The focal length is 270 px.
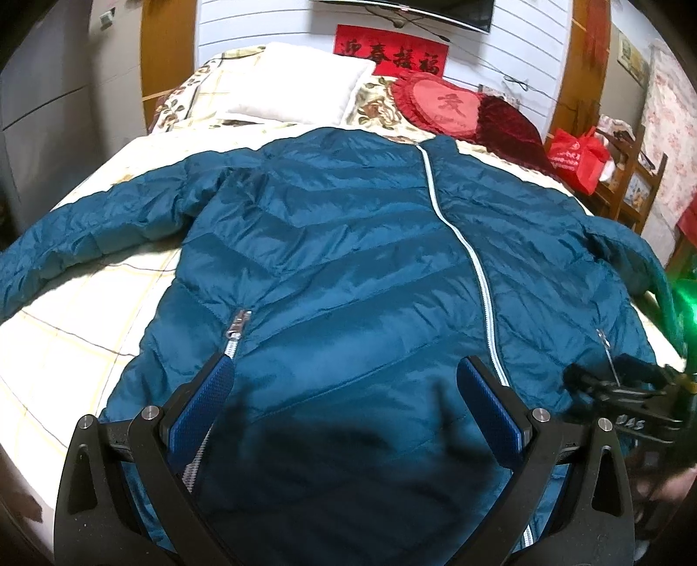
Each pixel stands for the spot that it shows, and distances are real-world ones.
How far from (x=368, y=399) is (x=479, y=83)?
1363 mm

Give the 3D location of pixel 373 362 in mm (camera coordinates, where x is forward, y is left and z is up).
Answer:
(147, -16, -43)

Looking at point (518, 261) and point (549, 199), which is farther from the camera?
point (549, 199)

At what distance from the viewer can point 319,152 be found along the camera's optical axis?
32.2 centimetres

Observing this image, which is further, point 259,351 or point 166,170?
point 166,170

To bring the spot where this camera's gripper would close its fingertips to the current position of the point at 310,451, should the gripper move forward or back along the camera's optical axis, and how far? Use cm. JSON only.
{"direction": "back", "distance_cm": 2.1}

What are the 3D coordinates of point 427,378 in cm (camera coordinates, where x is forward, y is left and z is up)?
(13.9, -4.6, -5.2)

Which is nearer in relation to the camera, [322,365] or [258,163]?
[322,365]

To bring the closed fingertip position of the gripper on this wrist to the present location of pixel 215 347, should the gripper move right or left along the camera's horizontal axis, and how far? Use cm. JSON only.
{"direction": "left", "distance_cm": 7.9}

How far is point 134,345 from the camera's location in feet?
0.534

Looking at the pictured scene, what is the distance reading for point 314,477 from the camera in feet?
0.330

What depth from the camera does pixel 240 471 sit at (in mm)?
99

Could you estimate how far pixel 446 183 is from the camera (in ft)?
1.082

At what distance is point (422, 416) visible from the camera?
0.124 m

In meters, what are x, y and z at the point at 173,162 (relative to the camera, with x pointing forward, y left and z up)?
(0.429, 0.352, 0.253)

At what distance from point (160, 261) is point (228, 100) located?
685 millimetres

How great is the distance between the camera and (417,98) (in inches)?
33.99

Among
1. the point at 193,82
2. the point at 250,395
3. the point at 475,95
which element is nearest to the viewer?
the point at 250,395

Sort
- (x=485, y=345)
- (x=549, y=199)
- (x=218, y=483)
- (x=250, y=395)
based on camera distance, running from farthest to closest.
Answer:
(x=549, y=199) > (x=485, y=345) > (x=250, y=395) > (x=218, y=483)

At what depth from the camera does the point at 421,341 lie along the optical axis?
158 mm

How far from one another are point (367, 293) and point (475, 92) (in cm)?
124.2

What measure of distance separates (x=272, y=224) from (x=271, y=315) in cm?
9.0

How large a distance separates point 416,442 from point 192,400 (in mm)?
105

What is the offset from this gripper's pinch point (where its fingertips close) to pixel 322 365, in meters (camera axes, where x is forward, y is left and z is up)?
(0.012, 0.012, -0.009)

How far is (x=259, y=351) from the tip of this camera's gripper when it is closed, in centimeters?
5.3

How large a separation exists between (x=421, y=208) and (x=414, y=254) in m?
0.105

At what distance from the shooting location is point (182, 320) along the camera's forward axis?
0.151 m
